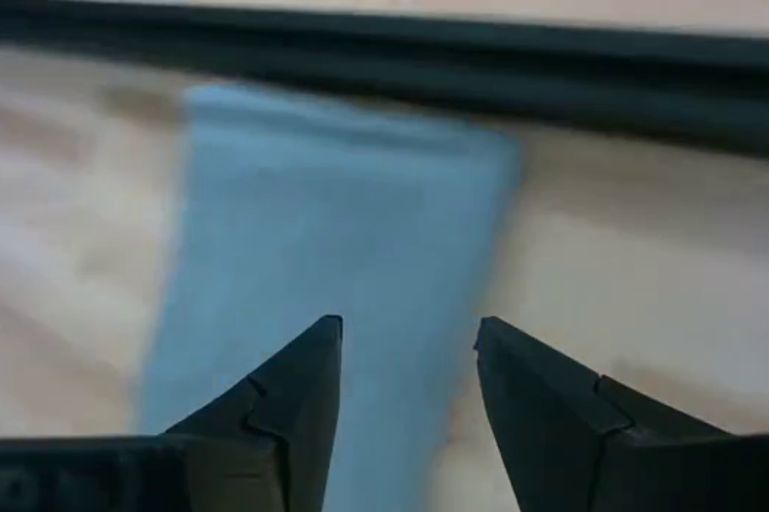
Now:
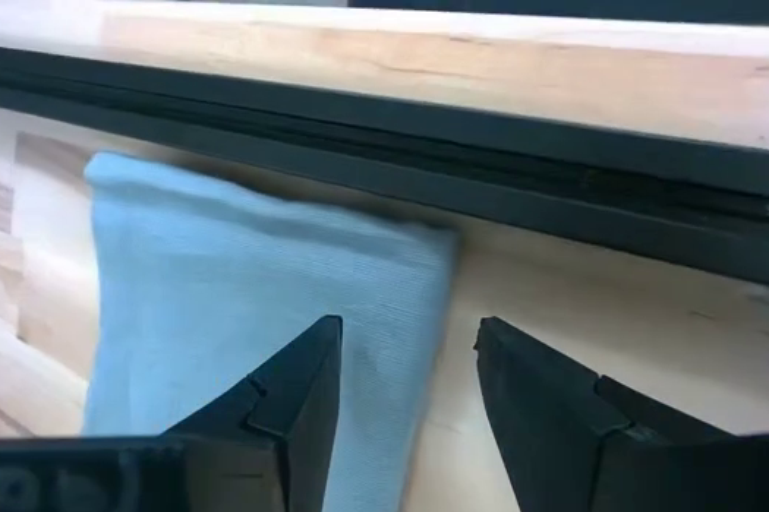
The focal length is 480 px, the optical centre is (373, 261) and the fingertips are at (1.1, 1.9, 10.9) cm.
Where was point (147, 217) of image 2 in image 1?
[236, 137]
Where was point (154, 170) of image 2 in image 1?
[245, 97]
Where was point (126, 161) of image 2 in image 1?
[220, 91]
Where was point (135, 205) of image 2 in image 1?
[223, 129]
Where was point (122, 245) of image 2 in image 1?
[207, 166]
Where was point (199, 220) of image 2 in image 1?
[282, 139]
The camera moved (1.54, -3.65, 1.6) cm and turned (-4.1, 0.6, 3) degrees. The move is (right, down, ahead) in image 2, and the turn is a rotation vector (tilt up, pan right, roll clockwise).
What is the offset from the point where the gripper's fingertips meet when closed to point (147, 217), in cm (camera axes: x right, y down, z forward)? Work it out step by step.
Same point in image 1: (236, 137)
Lens distortion: small
Without the rotation = (236, 137) rotated by (4.1, -0.6, -3) degrees = (220, 107)
Parallax in y = 107 - 217 = -110 px
Pixels from centre = 107 - 261 = -154 px
Depth = (focal length * move down - pixels from centre * move ahead) / parallax = (480 * (-3.65) - (-154) * 1.6) / (-110) = (-1752 - (-246.4)) / (-110) = -1505.6 / (-110) = 13.7 cm
Right of the camera = (x - centre x) * depth / focal length = (147 - 373) * 13.7 / 480 = -6.5 cm
Down from the camera = (y - centre y) * depth / focal length = (217 - 261) * 13.7 / 480 = -1.3 cm
Offset = (right, down, depth) - fingertips = (-6.5, -1.3, 13.7) - (1.1, 1.9, 10.9) = (-7.6, -3.2, 2.8) cm
If I closed now, would that point be between the fingertips? no
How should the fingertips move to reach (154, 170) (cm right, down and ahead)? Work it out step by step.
Same point in image 1: (245, 97)
Lens distortion: small
Without the rotation = (245, 97) rotated by (4.1, -0.6, -3) degrees = (226, 64)
Parallax in y = 64 - 170 = -106 px
Pixels from centre = 64 - 261 = -197 px
Depth = (focal length * move down - pixels from centre * move ahead) / parallax = (480 * (-3.65) - (-197) * 1.6) / (-106) = (-1752 - (-315.2)) / (-106) = -1436.8 / (-106) = 13.6 cm
Right of the camera = (x - centre x) * depth / focal length = (154 - 373) * 13.6 / 480 = -6.2 cm
Down from the camera = (y - centre y) * depth / focal length = (170 - 261) * 13.6 / 480 = -2.6 cm
Offset = (right, down, depth) - fingertips = (-6.2, -2.6, 13.6) - (1.1, 1.9, 10.9) = (-7.3, -4.5, 2.7) cm
If I closed now, would that point be between the fingertips? no
